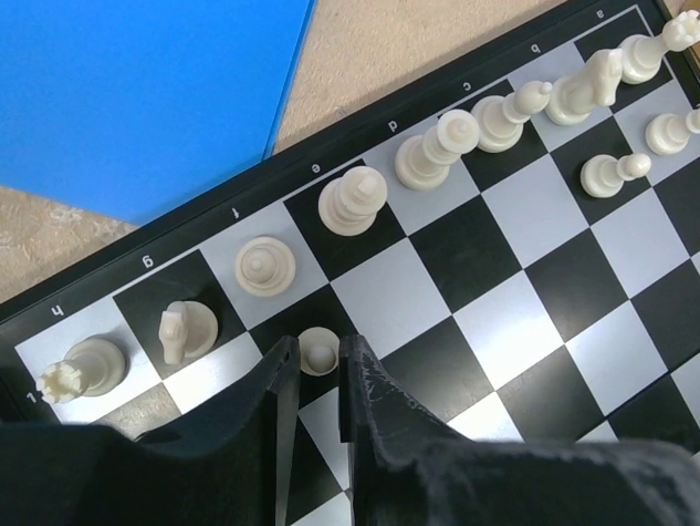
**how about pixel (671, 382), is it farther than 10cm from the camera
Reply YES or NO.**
YES

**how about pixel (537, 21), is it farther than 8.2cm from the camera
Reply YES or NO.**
YES

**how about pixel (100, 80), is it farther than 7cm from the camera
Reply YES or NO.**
YES

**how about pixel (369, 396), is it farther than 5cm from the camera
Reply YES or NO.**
YES

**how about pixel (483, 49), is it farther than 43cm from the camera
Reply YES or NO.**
NO

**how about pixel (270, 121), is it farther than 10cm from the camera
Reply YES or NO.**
YES

